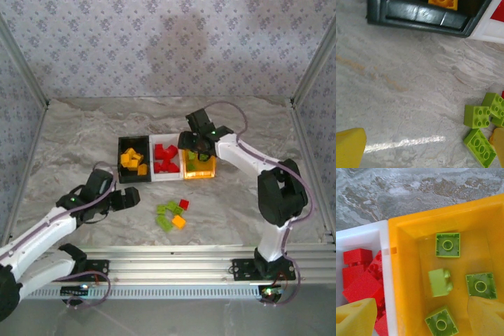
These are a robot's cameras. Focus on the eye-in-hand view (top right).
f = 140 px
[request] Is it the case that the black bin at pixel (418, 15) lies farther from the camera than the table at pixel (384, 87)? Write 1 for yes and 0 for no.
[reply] 0
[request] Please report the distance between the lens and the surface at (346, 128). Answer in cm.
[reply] about 14.6 cm
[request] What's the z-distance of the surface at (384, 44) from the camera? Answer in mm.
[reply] about 161 mm
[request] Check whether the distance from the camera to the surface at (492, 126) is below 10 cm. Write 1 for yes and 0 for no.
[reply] 0
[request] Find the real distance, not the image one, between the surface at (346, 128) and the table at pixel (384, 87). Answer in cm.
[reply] about 5.7 cm
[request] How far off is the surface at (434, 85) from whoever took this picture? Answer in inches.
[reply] about 7.3 in
